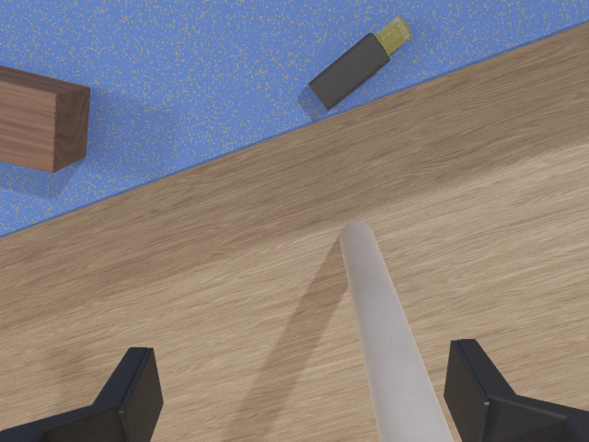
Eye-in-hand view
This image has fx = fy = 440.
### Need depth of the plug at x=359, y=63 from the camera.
8.6 inches

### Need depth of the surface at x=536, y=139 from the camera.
41.9 inches

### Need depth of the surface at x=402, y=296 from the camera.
48.5 inches

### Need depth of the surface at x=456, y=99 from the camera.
40.7 inches

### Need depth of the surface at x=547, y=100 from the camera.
40.6 inches

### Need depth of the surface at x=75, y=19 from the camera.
8.8 inches

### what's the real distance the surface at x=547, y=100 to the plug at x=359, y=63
39.7 inches

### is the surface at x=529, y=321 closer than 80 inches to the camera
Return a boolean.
True

